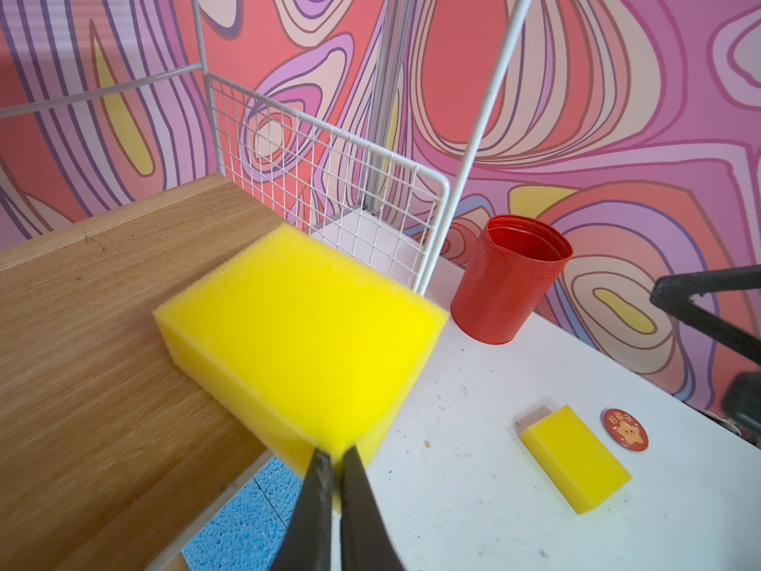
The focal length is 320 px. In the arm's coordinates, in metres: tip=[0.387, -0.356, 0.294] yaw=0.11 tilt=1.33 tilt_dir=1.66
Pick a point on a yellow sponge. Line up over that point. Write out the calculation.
Yellow sponge: at (295, 331)
Spot straight below the gripper: (325, 500)
Gap right in the image ~ -0.015 m
Gap up in the image ~ 0.040 m
Image right, in the arm's axes = (cos(yaw), sin(yaw)) = (cos(0.11), sin(0.11)) = (0.994, 0.110)
Image up, in the arm's axes = (-sin(yaw), cos(yaw)) = (-0.110, 0.994)
Move = gap right * image right + gap up * image up = -0.015 * (0.994, 0.110) + 0.040 * (-0.110, 0.994) = (-0.019, 0.038) m
Goal = tip + move = (0.387, -0.356) + (-0.019, 0.038) = (0.368, -0.318) m
Length of the move = sqrt((-0.019)**2 + 0.038**2) = 0.042 m
Already lined up (within 0.02 m)? 0.042 >= 0.02, so no
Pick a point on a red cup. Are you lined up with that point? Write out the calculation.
Red cup: at (488, 318)
Spot straight below the gripper: (325, 500)
Gap right in the image ~ 0.251 m
Gap up in the image ~ 0.283 m
Image right, in the arm's axes = (cos(yaw), sin(yaw)) = (cos(0.11), sin(0.11)) = (0.994, 0.110)
Image up, in the arm's axes = (-sin(yaw), cos(yaw)) = (-0.110, 0.994)
Move = gap right * image right + gap up * image up = 0.251 * (0.994, 0.110) + 0.283 * (-0.110, 0.994) = (0.218, 0.309) m
Goal = tip + move = (0.387, -0.356) + (0.218, 0.309) = (0.605, -0.047) m
Length of the move = sqrt(0.218**2 + 0.309**2) = 0.378 m
Lined up (within 0.02 m)? 0.378 >= 0.02, so no
